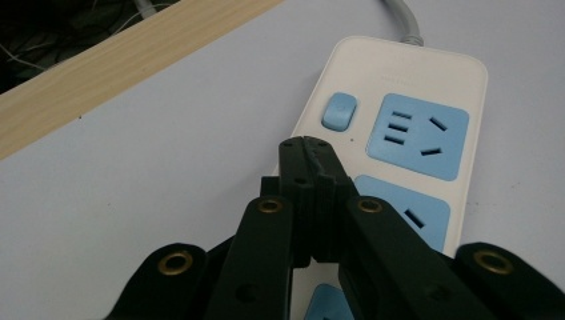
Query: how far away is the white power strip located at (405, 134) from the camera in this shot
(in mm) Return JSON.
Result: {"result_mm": 119}
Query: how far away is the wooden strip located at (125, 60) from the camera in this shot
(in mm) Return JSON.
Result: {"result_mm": 241}
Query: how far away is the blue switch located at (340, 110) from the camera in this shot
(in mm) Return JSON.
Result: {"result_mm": 126}
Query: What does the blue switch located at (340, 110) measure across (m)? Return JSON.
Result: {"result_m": 0.012}
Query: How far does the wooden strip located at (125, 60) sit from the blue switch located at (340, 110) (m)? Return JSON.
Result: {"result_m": 0.204}
